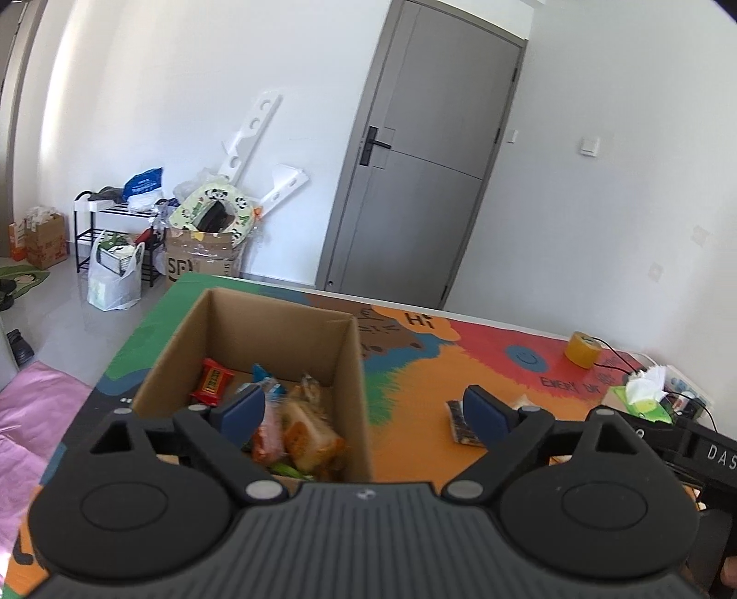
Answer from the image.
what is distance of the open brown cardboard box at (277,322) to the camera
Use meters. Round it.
0.34 m or so.
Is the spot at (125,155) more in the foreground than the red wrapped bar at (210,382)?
No
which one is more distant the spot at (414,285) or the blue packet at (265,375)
Looks like the spot at (414,285).
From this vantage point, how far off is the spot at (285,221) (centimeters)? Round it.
Depth: 189 cm.
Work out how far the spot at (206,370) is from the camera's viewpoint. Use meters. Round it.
Around 0.32 m.
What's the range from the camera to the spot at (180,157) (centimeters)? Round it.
About 161 cm.
